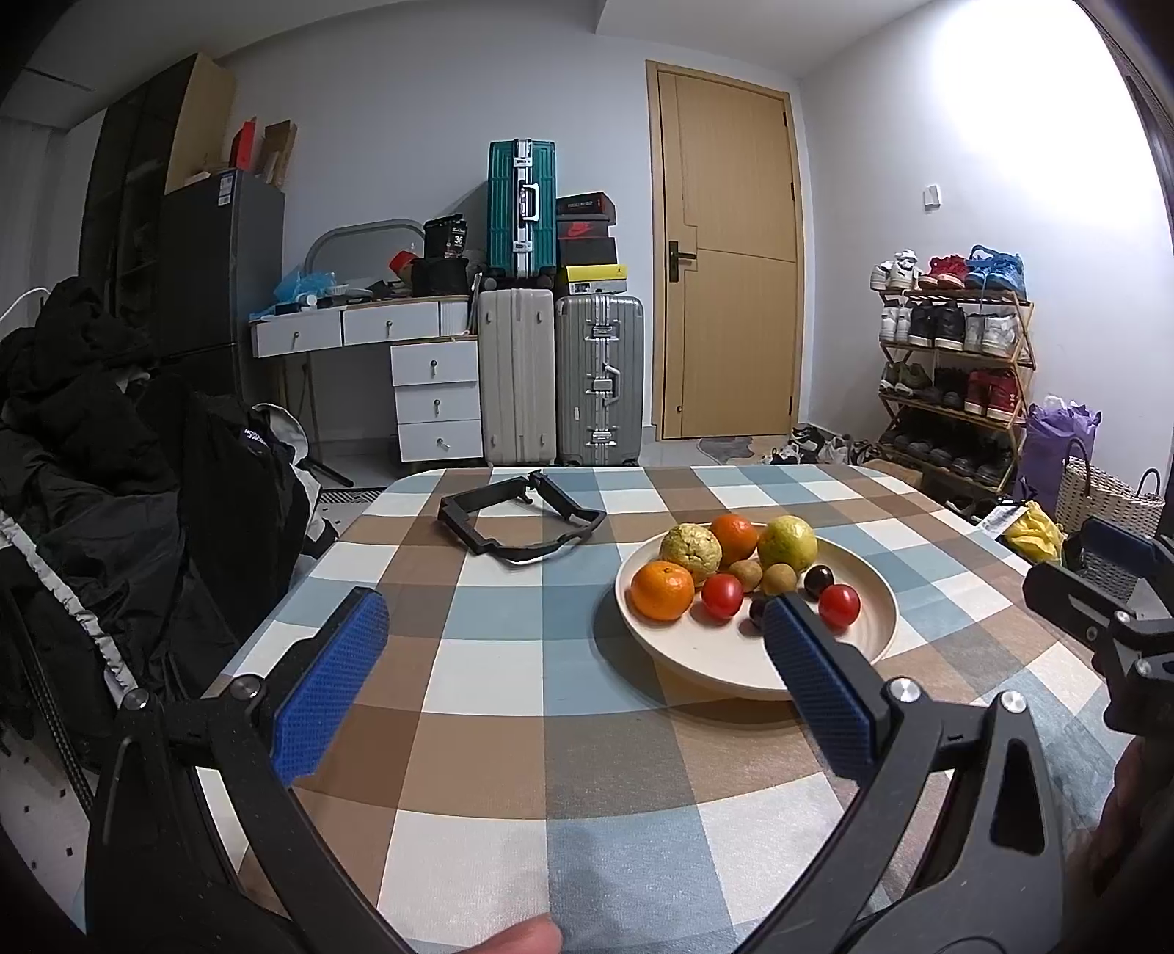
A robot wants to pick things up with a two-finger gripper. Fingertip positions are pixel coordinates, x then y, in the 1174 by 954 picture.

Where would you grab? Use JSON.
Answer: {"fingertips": [[699, 636], [700, 583]]}

